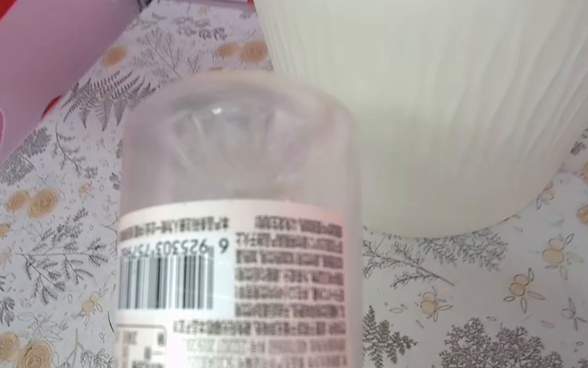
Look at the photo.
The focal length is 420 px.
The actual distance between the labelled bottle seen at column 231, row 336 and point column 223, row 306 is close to 0.5 centimetres.
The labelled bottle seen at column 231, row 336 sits 6.6 centimetres from the camera.
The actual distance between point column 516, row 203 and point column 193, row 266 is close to 31.7 centimetres.
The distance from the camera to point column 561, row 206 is 34.8 centimetres.
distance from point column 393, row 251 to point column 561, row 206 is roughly 12.7 centimetres
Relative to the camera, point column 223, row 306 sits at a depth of 6.7 centimetres.
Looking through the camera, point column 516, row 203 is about 33.2 centimetres away.
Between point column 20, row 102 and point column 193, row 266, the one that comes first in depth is point column 193, row 266.
